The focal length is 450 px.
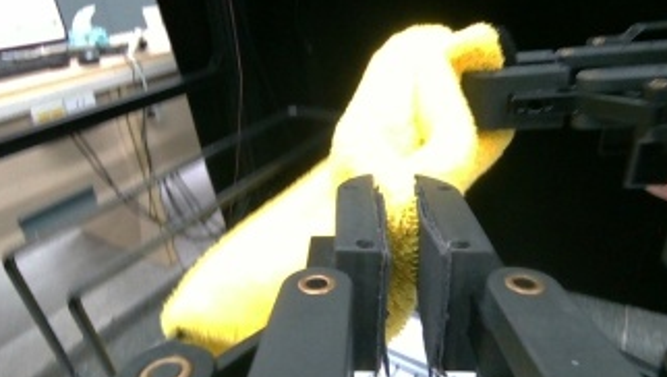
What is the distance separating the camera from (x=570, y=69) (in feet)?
0.642

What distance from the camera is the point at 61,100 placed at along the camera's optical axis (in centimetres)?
124.2

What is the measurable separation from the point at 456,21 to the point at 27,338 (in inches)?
61.03

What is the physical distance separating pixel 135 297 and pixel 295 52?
3.181 ft

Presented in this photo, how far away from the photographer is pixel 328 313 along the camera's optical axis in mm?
64

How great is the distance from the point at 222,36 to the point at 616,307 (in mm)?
1369

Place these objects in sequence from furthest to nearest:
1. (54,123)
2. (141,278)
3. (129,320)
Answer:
(141,278), (129,320), (54,123)

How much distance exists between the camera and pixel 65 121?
959mm

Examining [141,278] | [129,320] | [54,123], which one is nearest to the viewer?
[54,123]

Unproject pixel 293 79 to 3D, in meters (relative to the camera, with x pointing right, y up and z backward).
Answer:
(-0.124, 0.336, -1.393)

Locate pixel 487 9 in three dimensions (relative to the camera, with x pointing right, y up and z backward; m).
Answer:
(0.354, 0.411, -1.015)

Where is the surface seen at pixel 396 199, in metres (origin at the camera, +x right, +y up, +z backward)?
(0.014, -0.003, -0.100)

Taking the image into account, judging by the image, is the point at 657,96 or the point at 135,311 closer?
the point at 657,96

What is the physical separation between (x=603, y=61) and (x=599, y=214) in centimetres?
108.9

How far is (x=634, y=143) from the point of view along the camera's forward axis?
181 mm

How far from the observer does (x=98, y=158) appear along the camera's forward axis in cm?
136.0

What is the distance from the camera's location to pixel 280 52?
4.448ft

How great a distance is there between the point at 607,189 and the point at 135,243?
61.66 inches

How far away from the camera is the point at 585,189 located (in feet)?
3.641

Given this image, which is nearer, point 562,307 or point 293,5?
point 562,307

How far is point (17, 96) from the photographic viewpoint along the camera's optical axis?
1171 mm

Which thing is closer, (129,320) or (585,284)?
(585,284)

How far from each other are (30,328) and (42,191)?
493mm
